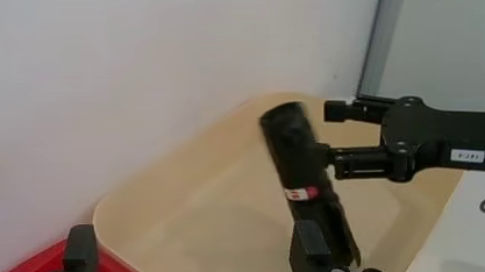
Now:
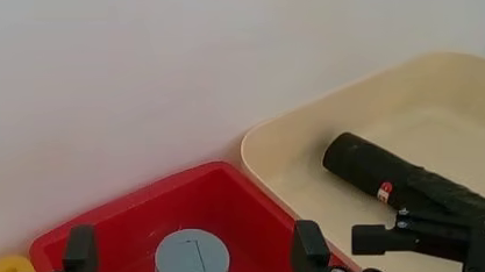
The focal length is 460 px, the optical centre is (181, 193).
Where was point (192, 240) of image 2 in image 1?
out of view
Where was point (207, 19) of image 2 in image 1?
[23, 108]
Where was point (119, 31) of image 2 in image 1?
out of view
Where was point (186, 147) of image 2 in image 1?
[31, 233]
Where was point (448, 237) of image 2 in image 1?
moved
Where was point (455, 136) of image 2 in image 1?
hidden
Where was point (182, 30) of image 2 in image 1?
out of view
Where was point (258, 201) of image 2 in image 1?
out of view
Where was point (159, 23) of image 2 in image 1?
out of view
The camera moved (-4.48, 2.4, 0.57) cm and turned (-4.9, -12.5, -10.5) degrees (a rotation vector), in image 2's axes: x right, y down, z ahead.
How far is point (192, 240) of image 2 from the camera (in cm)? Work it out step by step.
Match in image 1: out of view, so can't triangulate
Depth ≈ 31.8 cm
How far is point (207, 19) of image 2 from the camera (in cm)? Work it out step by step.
Match in image 1: (23, 108)
Lens distortion: small
Corrected for the turn = (23, 108) rotated by (4.9, 12.5, 10.5) degrees = (147, 54)
Shift in x = 147 − 207 = -60 px
Pixels from centre = 147 − 181 = -34 px
Depth = (focal length × move right − pixels from centre × move ahead) / shift = (460 × (-4.48) − (-34) × 0.57) / (-60) = (-2060.8 − (-19.38)) / (-60) = -2041.42 / (-60) = 34.0 cm
